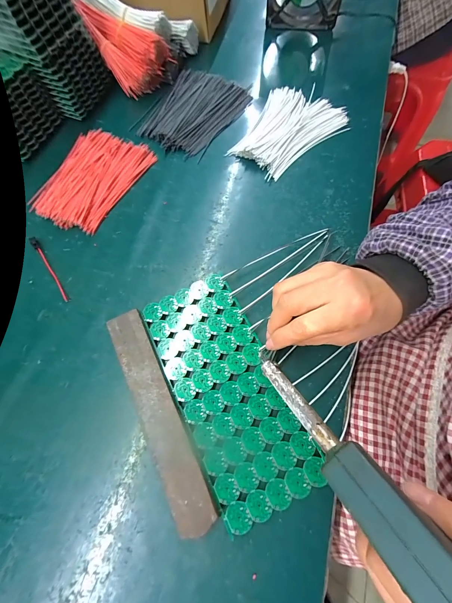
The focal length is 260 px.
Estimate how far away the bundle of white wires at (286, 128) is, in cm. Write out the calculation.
Edges: (326, 99), (268, 180)
Actual size ≈ 13.9 cm
Size in the image = sqrt((326 - 268)^2 + (180 - 99)^2) = 100 px
Distance = focal length * actual size / size in the image = 260 * 13.9 / 100 = 36.1 cm
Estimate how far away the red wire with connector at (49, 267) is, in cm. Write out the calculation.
Edges: (31, 237), (69, 301)
Actual size ≈ 8.9 cm
Size in the image = sqrt((69 - 31)^2 + (301 - 237)^2) = 74 px
Distance = focal length * actual size / size in the image = 260 * 8.9 / 74 = 31.3 cm
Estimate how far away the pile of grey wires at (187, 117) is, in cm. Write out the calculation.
Edges: (223, 78), (164, 149)
Actual size ≈ 14.0 cm
Size in the image = sqrt((223 - 164)^2 + (149 - 78)^2) = 92 px
Distance = focal length * actual size / size in the image = 260 * 14.0 / 92 = 39.6 cm
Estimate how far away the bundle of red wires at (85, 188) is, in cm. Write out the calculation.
Edges: (124, 140), (58, 227)
Actual size ≈ 14.7 cm
Size in the image = sqrt((124 - 58)^2 + (227 - 140)^2) = 109 px
Distance = focal length * actual size / size in the image = 260 * 14.7 / 109 = 35.1 cm
